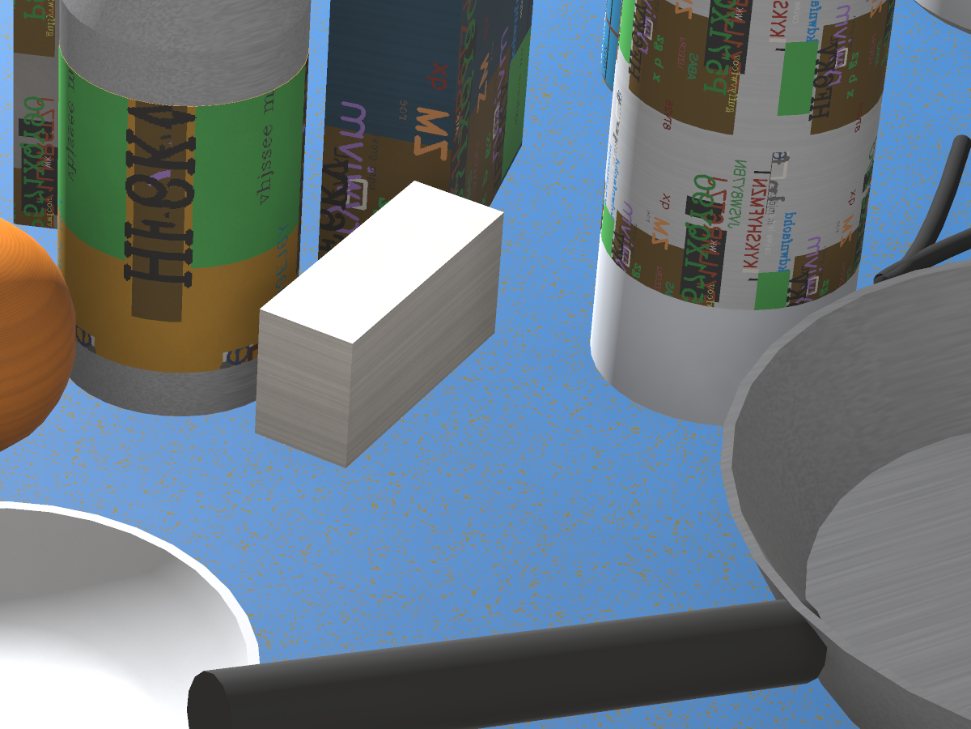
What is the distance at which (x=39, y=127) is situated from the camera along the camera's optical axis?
123.5 centimetres

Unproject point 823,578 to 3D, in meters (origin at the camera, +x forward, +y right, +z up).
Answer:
(1.124, 0.092, -0.058)

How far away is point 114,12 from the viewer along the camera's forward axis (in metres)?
1.114

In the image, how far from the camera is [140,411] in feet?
3.859

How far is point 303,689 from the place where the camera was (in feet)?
3.158

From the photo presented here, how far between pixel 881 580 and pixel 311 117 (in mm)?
290

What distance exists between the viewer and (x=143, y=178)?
3.719 feet

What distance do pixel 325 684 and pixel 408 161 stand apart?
0.924ft

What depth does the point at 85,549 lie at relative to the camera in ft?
3.555

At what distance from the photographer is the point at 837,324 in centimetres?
116.2

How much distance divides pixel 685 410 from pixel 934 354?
73 millimetres

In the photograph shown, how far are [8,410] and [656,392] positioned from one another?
0.192m

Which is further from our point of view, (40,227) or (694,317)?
(40,227)

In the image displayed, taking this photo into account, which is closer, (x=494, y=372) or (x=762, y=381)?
(x=762, y=381)

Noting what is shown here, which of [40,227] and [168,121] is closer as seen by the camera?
[168,121]

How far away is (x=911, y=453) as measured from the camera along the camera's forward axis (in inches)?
46.35

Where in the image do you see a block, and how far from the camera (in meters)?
(377, 323), 1.147 meters

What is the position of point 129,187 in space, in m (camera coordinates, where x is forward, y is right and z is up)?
(1.137, -0.098, 0.049)
